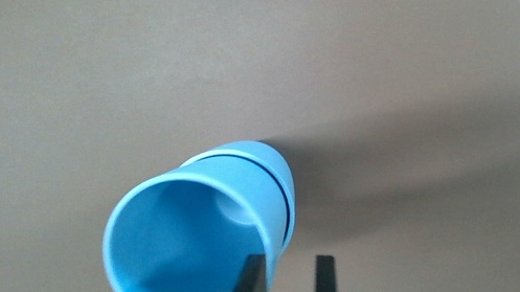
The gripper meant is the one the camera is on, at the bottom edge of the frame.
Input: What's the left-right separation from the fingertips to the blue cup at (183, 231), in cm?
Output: Left by 6.9 centimeters.
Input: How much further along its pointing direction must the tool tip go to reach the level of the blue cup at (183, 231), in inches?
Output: 3.0 inches.
